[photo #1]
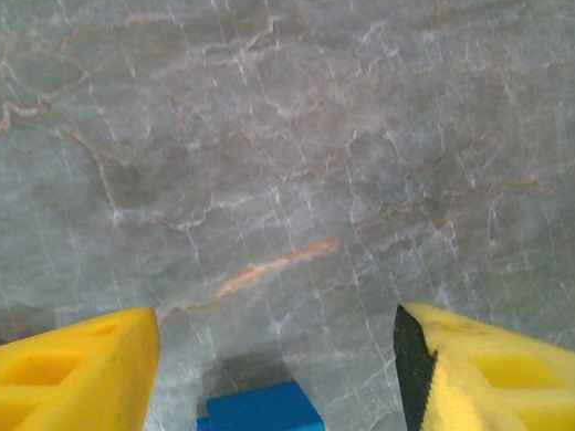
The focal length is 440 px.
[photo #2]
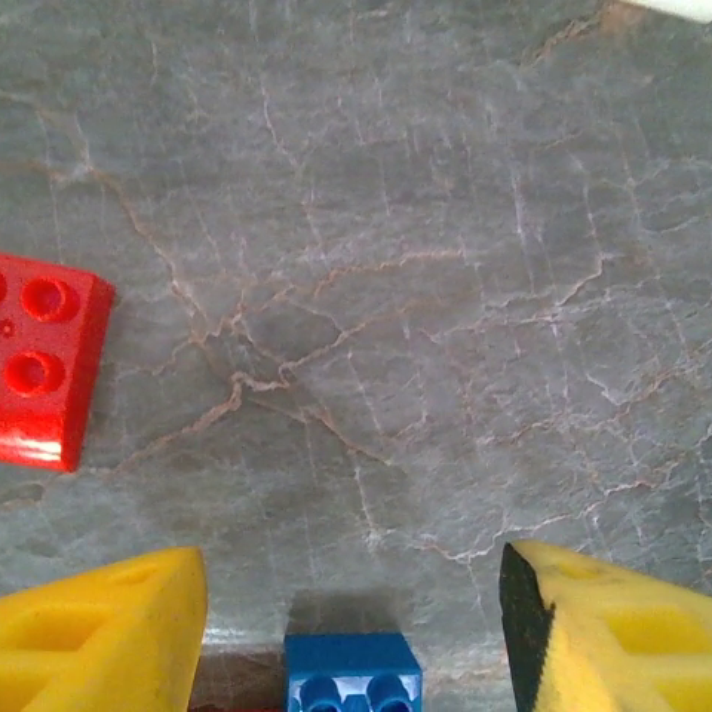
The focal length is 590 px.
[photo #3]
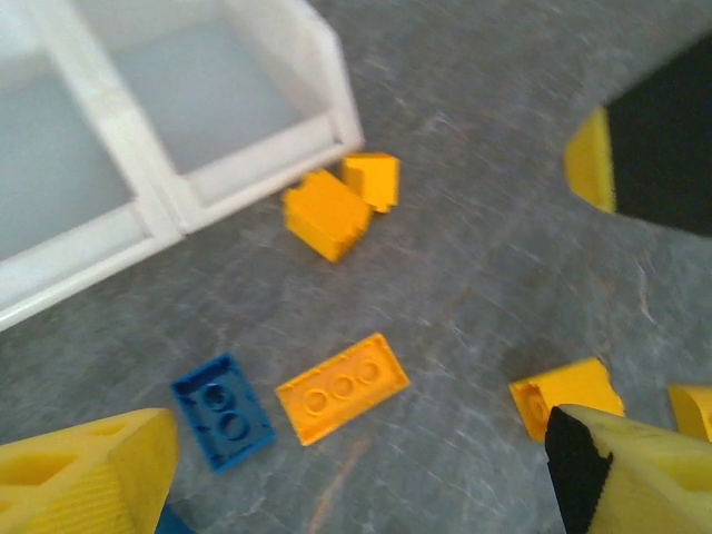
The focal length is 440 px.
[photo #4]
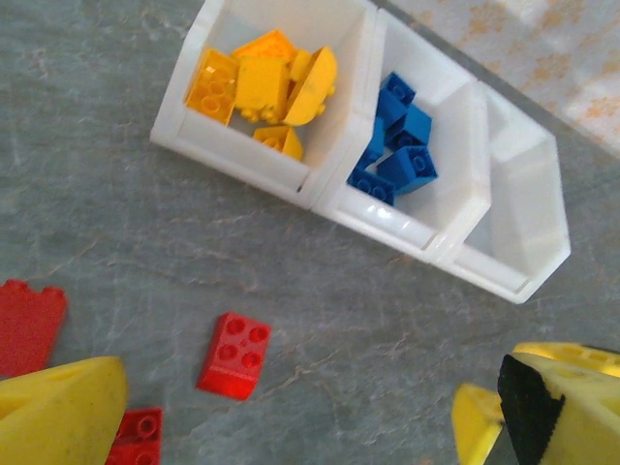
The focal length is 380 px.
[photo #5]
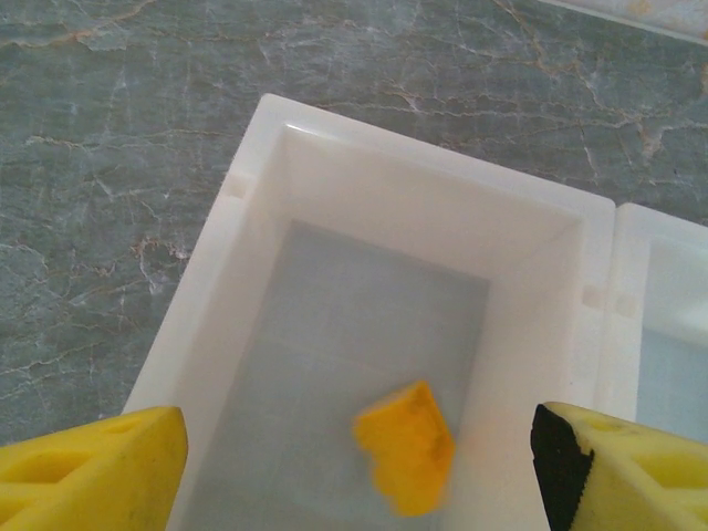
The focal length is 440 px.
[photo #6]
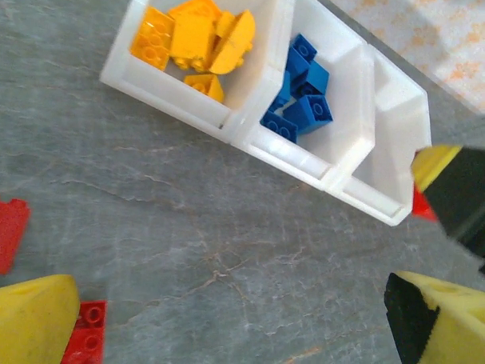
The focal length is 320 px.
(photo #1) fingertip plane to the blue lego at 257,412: 0.035 meters.
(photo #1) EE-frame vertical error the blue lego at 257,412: 0.080 meters down.
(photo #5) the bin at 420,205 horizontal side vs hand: Right.
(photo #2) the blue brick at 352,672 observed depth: 0.134 meters.
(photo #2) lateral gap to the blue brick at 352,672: 0.001 meters right.
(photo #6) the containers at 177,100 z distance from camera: 0.258 meters.
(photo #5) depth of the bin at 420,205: 0.165 meters.
